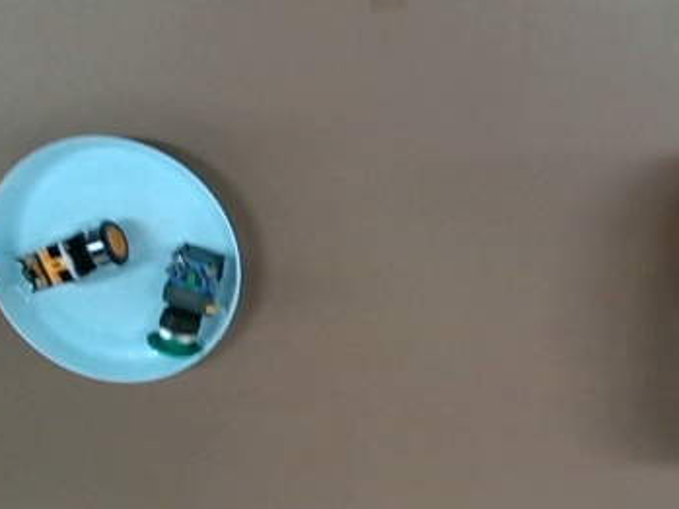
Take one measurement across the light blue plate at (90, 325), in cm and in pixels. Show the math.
Real span ≈ 18.6 cm
Edge pixels: (111, 136), (111, 381)
Span in pixels = 381 - 136 = 245 px
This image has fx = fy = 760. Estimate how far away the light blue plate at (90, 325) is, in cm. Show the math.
Depth = focal length · real span / span in pixels = 760 · 18.6 / 245 = 57.7 cm
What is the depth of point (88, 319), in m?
0.58
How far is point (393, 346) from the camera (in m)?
0.58
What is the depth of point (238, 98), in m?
0.53
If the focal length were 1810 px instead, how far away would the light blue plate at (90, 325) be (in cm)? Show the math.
Depth = focal length · real span / span in pixels = 1810 · 18.6 / 245 = 137.4 cm
